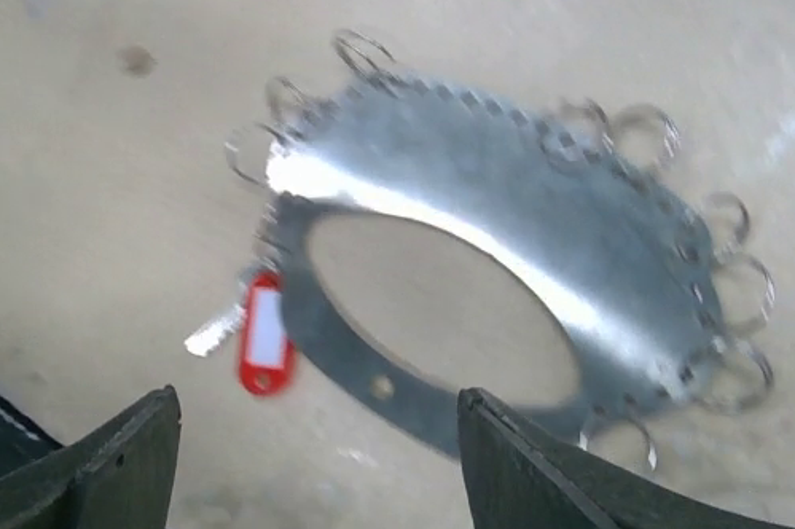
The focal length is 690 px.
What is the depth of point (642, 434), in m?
0.219
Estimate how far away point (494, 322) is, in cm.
24.1
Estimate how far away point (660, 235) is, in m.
0.221
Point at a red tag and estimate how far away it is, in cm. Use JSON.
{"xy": [266, 346], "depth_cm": 27.3}
